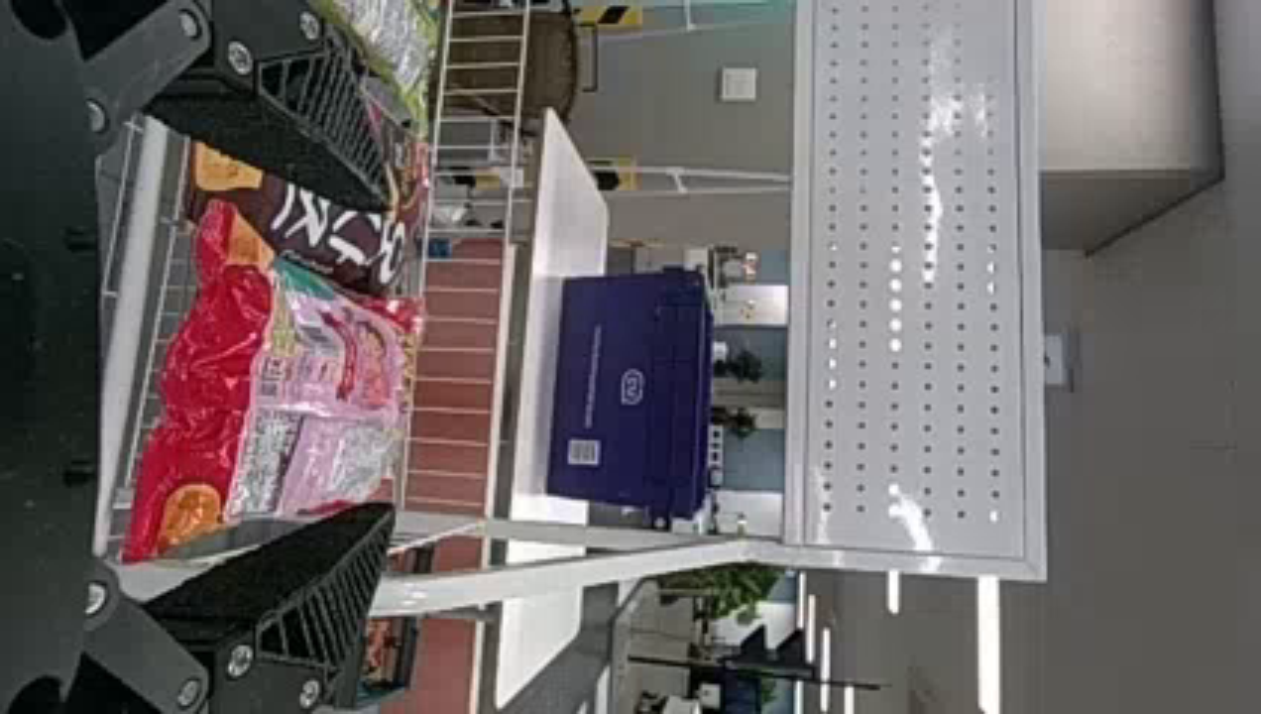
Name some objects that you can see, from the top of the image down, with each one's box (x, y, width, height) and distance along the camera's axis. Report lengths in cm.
1. white perforated metal shelf: [785, 0, 259, 577], 50.1 cm
2. green snack bag: [312, 0, 128, 134], 48.2 cm
3. red snack bag: [122, 202, 297, 360], 35.2 cm
4. dark blue box: [547, 271, 167, 250], 139.1 cm

